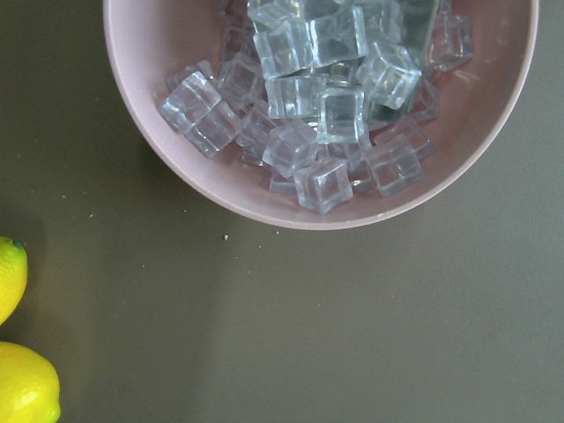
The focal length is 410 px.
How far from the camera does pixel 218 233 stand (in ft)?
0.98

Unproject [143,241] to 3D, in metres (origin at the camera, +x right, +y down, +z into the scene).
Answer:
(-0.103, 0.023, 0.299)

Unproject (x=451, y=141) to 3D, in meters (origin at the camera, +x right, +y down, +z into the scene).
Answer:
(0.091, -0.037, 0.220)

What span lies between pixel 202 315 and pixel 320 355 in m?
0.09

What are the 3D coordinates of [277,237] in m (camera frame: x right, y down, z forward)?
(-0.004, 0.020, 0.298)

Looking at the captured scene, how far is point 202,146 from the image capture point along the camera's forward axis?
0.23 meters

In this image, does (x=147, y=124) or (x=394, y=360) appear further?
(x=394, y=360)

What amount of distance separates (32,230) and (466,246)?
319 millimetres

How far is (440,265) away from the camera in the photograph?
0.30 metres

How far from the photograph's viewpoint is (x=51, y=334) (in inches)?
12.11

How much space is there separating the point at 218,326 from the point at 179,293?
3.9 cm

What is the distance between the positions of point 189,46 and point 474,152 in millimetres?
176

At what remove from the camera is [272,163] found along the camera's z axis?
222mm

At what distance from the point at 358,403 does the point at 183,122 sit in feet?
0.79

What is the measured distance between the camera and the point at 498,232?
29.6 cm

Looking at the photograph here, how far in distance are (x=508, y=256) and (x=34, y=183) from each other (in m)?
0.35

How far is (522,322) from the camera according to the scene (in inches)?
11.91

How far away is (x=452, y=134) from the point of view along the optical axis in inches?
8.81

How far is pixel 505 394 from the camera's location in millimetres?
309

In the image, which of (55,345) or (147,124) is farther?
(55,345)

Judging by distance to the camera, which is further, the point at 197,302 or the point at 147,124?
the point at 197,302
